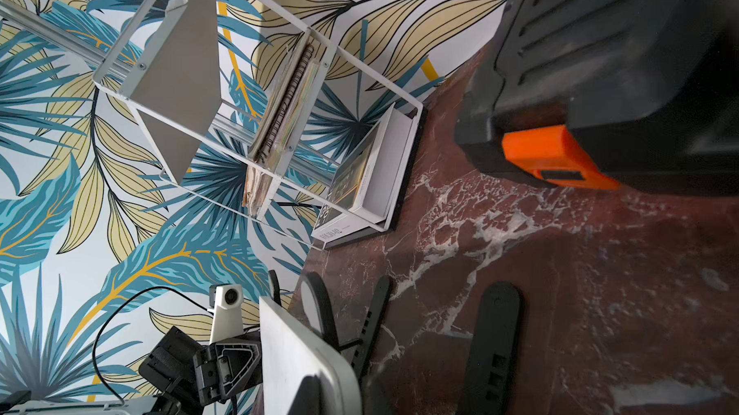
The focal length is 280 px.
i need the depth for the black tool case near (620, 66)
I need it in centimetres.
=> 10.0cm
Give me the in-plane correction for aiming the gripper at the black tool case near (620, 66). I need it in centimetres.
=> right: 10.1cm, up: 9.4cm
